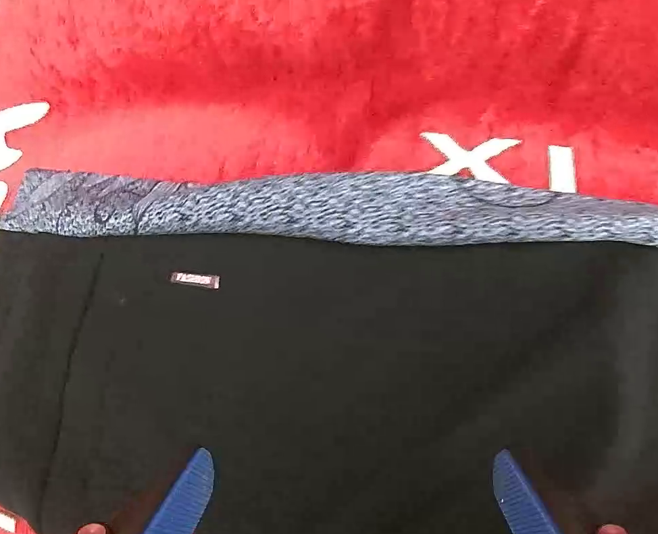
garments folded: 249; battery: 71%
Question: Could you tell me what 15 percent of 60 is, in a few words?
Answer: It's nine

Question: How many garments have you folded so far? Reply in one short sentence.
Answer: I have folded 249 garments so far.

Question: Find the distance between the surface at (323, 164) and the camera. (in meters)
Answer: I'd say 0.214 m.

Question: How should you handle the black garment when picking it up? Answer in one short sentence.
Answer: Pinch an edge gently and lift slowly so it doesn't bunch up or snag.

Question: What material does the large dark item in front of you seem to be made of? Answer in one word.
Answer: Fabric

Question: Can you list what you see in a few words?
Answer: Black garment, grey-blue patterned band, red plush cloth, gripper tips

